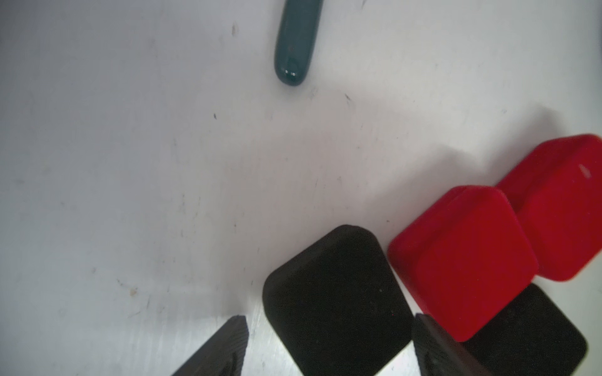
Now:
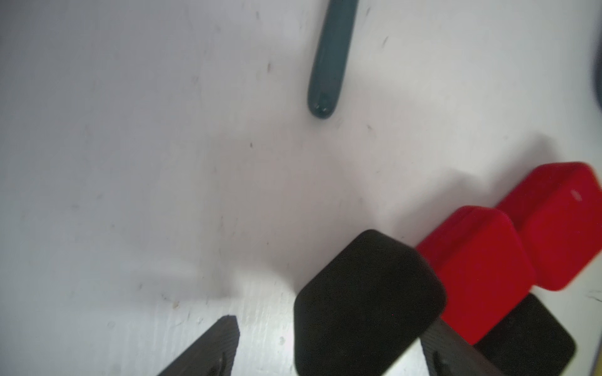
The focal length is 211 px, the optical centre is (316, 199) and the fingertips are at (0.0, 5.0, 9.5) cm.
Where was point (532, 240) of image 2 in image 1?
[535, 223]
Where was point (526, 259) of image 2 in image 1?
[527, 244]
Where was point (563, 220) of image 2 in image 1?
[572, 201]
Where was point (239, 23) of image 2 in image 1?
out of view
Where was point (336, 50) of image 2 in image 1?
[307, 6]
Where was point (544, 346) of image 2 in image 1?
[549, 344]
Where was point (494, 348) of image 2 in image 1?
[490, 346]
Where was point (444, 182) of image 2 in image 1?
[434, 159]
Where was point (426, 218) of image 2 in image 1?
[414, 199]
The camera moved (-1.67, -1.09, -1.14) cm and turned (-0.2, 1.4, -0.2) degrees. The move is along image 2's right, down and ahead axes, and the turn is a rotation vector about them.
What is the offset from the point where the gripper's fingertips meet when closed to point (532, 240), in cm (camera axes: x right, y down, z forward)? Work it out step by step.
Same point in image 1: (535, 223)
Lens distortion: small, but non-square pixels can throw off triangulation
Depth by eye ≈ 11.9 cm
Right of the camera ≈ 12.3 cm
Down from the camera ≈ 2.1 cm
From the fingertips = (right, down, depth) - fingertips = (12.3, 2.1, 11.9) - (0.0, 5.0, 9.5) = (12.3, -2.9, 2.4) cm
Between the fingers? no
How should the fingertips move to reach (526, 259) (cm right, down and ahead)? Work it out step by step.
Same point in image 1: (527, 244)
Lens distortion: small
Corrected for the turn = (527, 244) rotated by (0.2, -1.4, 0.2) degrees = (517, 243)
Shift in y = 243 - 259 = -16 px
Pixels from centre = 243 - 199 = 44 px
Depth = (focal length × move down - pixels from centre × move ahead) / shift = (211 × (-1.09) - 44 × (-1.14)) / (-16) = (-229.99 - (-50.16)) / (-16) = -179.83 / (-16) = 11.2 cm
Right of the camera ≈ 11.2 cm
Down from the camera ≈ 3.0 cm
From the fingertips = (right, down, depth) - fingertips = (11.2, 3.0, 11.2) - (0.0, 5.0, 9.5) = (11.2, -2.0, 1.7) cm
Between the fingers? no
